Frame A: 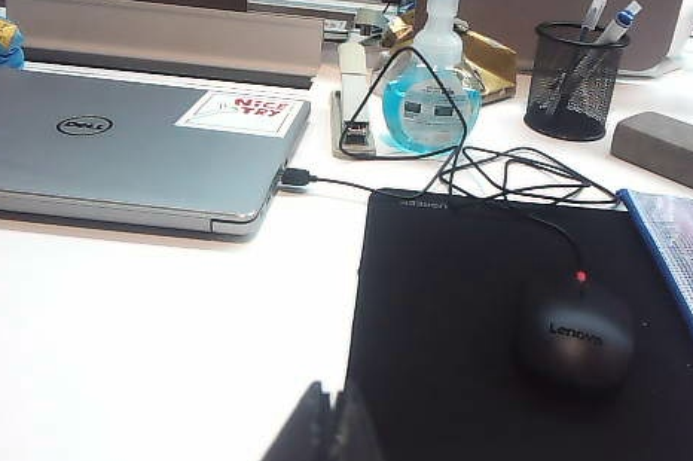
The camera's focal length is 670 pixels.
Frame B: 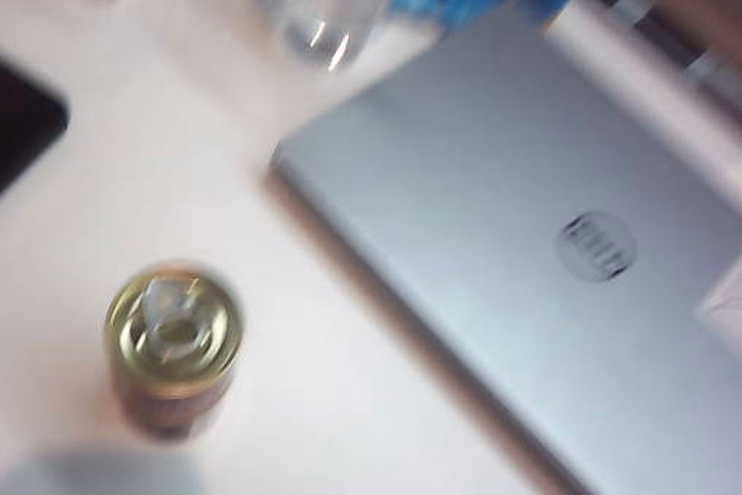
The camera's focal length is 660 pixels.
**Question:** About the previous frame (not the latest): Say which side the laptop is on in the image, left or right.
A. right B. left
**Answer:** B

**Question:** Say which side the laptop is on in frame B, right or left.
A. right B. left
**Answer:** A

